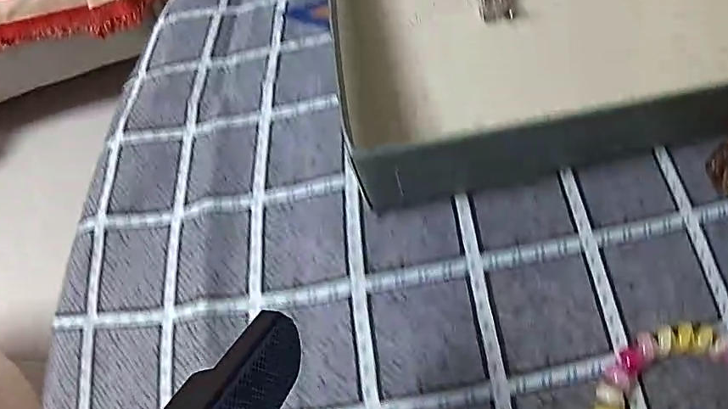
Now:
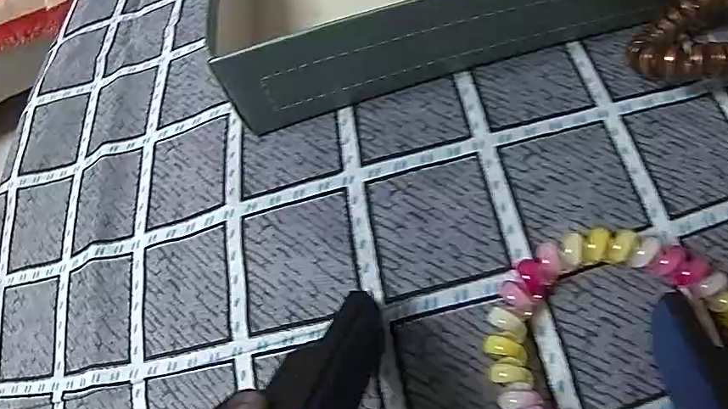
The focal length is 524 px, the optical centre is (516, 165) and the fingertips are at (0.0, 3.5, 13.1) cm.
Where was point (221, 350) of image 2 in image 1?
out of view
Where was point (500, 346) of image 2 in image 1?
out of view
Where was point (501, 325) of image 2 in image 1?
[605, 398]
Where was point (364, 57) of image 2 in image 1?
[484, 157]
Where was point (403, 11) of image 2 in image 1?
[533, 127]
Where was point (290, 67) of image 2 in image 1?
[424, 165]
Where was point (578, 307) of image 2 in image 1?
[663, 385]
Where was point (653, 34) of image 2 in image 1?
out of view
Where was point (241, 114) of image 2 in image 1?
[366, 195]
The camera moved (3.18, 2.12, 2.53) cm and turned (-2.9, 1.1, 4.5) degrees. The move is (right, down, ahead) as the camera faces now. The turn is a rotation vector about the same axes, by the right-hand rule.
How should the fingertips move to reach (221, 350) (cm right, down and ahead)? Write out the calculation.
Same point in image 1: out of view, so can't triangulate
Depth by eye ≈ 11.8 cm
Right of the camera ≈ -7.9 cm
Down from the camera ≈ 4.9 cm
Offset = (right, down, depth) - fingertips = (-7.9, 4.9, 11.8) - (0.0, 3.5, 13.1) = (-7.9, 1.4, -1.3) cm
Between the fingers? no
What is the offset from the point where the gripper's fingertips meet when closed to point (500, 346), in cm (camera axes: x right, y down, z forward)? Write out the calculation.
Same point in image 1: out of view, so can't triangulate
Depth by eye ≈ 11.5 cm
Right of the camera ≈ -0.4 cm
Down from the camera ≈ 4.2 cm
Offset = (right, down, depth) - fingertips = (-0.4, 4.2, 11.5) - (0.0, 3.5, 13.1) = (-0.4, 0.7, -1.6) cm
Between the fingers? yes
